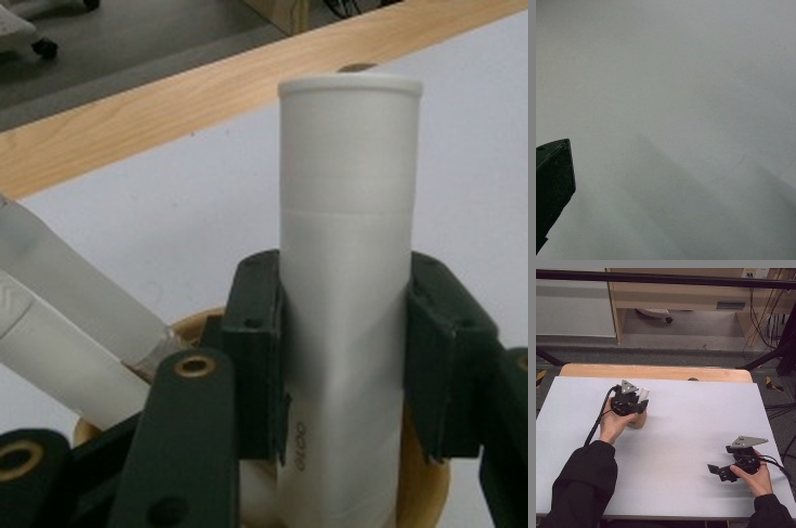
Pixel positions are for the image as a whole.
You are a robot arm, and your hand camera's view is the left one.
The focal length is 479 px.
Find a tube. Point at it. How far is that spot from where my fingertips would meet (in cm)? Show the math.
Where the fingertips would meet: pixel (327, 296), depth: about 11.4 cm
Tube: pixel (348, 286), depth: about 8.3 cm
Forward = object depth - fingertip depth = 8.3 - 11.4 = -3.1 cm
Right of the fingertips: about 0.1 cm
Down from the fingertips: about -0.4 cm
Total distance = sqrt(forward^2 + right^2 + down^2) = sqrt((-3.1)^2 + 0.1^2 + (-0.4)^2) = 3.1 cm
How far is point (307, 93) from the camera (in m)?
0.08
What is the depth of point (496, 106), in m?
0.30
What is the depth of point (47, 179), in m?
0.29
